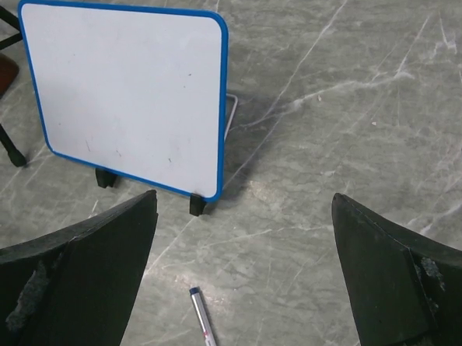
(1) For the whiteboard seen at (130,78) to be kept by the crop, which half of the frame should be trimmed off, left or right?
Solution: right
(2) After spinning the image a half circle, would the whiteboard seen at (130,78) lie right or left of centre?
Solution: right
